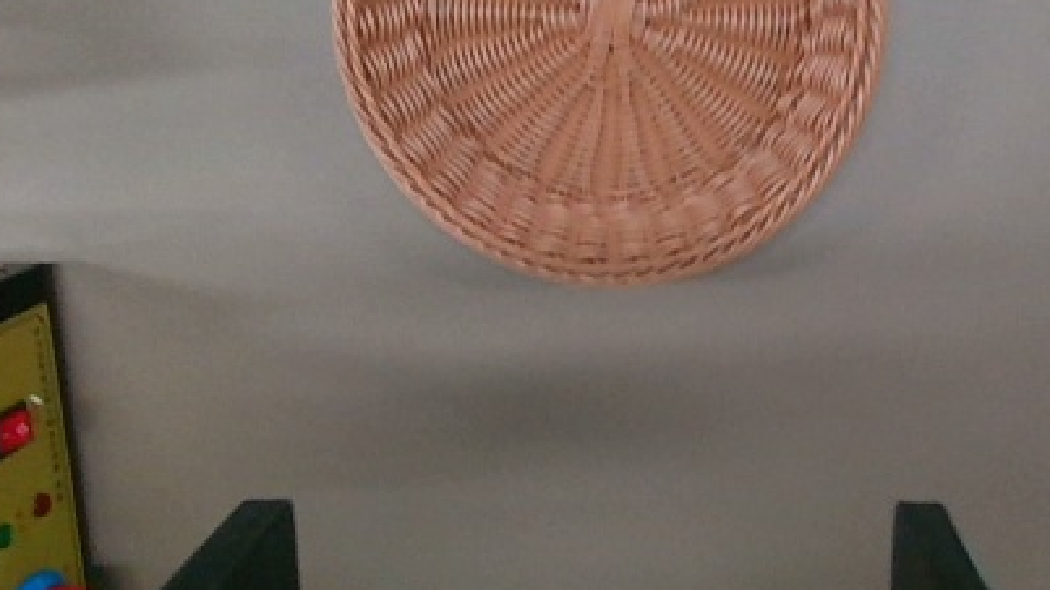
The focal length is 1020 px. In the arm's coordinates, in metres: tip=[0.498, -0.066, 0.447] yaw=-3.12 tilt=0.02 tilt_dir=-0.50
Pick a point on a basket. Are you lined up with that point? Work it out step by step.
Basket: pixel (612, 3)
Spot straight below the gripper: (663, 166)
Error right in the picture ≈ -0.028 m
Error up in the picture ≈ 0.094 m
Picture right, in the arm's axes = (cos(yaw), sin(yaw)) = (cos(-3.12), sin(-3.12)) = (-1.000, -0.022)
Picture up, in the arm's axes = (-sin(yaw), cos(yaw)) = (0.022, -1.000)
Move = error right · picture right + error up · picture up = -0.028 · (-1.000, -0.022) + 0.094 · (0.022, -1.000) = (0.030, -0.093) m
New position = tip + move = (0.498, -0.066) + (0.030, -0.093) = (0.528, -0.159) m
Length of the move = √(0.030² + (-0.093)²) = 0.098 m
Lined up (within 0.02 m)? 0.098 ≥ 0.02, so no
